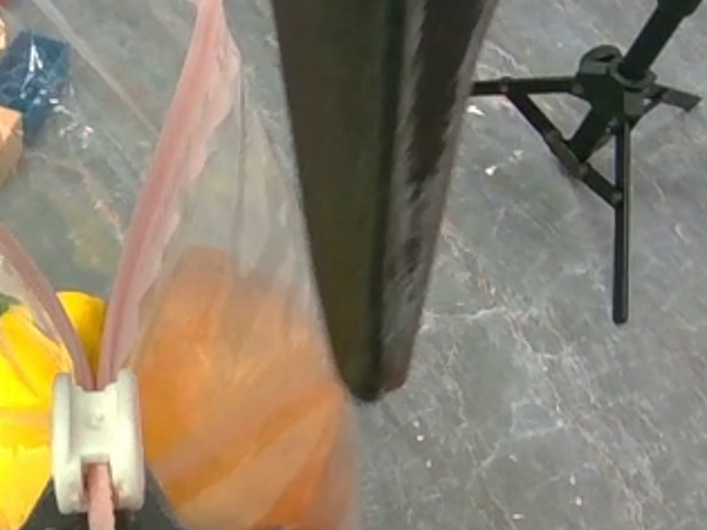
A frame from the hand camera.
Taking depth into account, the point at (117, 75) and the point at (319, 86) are 0.503 m apart.
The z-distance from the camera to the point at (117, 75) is 0.576 m.
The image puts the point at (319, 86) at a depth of 0.102 m.
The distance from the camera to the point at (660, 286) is 0.577 m.
